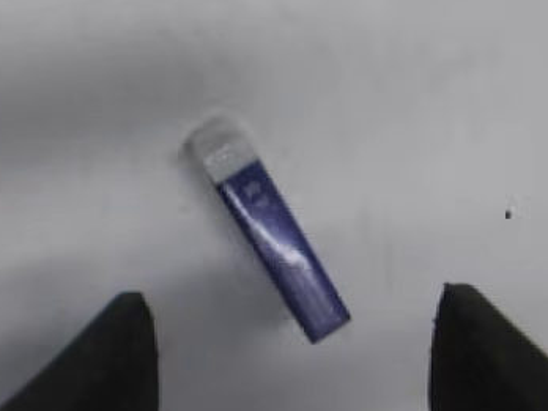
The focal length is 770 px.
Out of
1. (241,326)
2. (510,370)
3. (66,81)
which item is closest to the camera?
(510,370)

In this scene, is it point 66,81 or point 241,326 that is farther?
point 241,326

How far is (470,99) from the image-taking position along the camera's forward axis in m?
0.181

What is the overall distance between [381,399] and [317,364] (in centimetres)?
2.1

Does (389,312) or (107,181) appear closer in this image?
(107,181)

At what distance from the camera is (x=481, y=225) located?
0.192m

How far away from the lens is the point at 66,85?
15.9 centimetres

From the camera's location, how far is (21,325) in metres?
0.170

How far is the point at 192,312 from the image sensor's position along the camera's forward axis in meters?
0.179

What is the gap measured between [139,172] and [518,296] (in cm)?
10.3

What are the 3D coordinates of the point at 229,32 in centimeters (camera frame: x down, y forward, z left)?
(-3.7, 16.4, 0.9)

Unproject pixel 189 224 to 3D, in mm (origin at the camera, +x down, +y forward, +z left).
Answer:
(4, 173, 19)

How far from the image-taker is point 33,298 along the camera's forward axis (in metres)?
0.169

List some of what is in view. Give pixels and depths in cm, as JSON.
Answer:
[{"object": "blue-sleeved eraser", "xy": [268, 232], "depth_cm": 16.2}]

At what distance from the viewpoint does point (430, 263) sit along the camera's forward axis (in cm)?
19.1

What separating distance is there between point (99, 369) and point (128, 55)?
0.084 m

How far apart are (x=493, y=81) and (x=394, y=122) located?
2.6cm

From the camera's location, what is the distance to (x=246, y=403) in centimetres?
19.0
